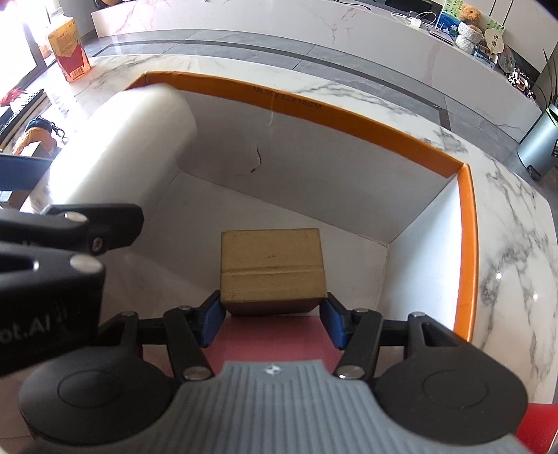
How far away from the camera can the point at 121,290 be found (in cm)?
18.3

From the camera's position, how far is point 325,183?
0.567 ft

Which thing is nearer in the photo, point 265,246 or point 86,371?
point 86,371

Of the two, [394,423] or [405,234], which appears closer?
[394,423]

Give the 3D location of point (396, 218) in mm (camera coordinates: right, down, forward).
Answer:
(87, -12, 173)

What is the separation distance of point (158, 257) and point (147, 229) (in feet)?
0.099

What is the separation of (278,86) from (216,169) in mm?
186

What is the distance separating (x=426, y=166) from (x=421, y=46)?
1.376 m

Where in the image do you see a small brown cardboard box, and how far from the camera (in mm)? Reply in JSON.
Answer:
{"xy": [272, 269], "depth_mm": 116}

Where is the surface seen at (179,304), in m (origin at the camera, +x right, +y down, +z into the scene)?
(-0.071, 0.051, 0.182)

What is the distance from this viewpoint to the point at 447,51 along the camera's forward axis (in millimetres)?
848

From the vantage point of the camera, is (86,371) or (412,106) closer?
(86,371)

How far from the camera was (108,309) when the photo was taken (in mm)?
175

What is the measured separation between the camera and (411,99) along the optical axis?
39.00 inches

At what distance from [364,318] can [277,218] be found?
0.443ft

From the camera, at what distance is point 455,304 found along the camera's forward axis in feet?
0.287

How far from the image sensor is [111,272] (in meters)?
0.187

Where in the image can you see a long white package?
[133,140]

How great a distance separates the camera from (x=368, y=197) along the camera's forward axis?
16.7 centimetres
